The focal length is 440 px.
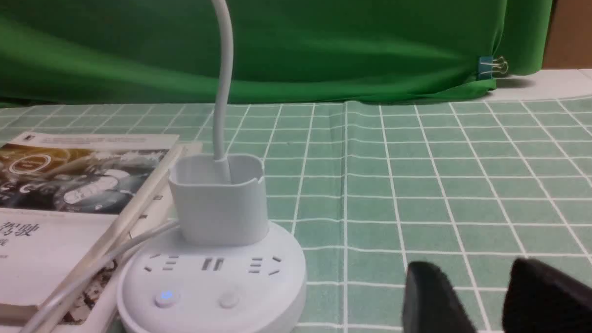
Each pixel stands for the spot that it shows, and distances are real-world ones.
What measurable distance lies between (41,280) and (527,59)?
662 millimetres

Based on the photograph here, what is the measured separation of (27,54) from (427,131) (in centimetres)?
60.3

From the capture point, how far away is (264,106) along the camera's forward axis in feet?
2.194

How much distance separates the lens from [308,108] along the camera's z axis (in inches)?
25.64

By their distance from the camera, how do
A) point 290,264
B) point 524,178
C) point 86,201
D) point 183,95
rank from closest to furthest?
point 290,264 → point 86,201 → point 524,178 → point 183,95

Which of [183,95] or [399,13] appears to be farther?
[183,95]

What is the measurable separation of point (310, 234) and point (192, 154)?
20.3 cm

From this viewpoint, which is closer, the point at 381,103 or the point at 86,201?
the point at 86,201

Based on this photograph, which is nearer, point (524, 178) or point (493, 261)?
point (493, 261)

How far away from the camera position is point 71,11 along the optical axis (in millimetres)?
671

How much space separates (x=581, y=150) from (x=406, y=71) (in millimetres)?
257

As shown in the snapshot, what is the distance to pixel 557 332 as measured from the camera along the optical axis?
0.087 m

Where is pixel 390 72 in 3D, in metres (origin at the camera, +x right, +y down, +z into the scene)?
(0.140, -0.139, 0.657)

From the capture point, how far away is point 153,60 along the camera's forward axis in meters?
0.694

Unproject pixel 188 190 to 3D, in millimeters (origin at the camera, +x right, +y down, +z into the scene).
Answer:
(-76, 17, 318)

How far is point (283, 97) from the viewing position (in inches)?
26.75

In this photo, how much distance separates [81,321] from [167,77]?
459mm

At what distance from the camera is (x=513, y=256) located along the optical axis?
0.354 meters

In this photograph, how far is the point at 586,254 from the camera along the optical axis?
351mm

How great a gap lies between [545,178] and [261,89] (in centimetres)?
41.1

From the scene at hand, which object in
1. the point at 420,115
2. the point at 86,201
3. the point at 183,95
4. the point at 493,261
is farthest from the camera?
the point at 183,95

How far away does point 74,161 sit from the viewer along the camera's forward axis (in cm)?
46.4

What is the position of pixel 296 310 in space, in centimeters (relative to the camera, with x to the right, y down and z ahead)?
(0.1, 10.0, 30.5)
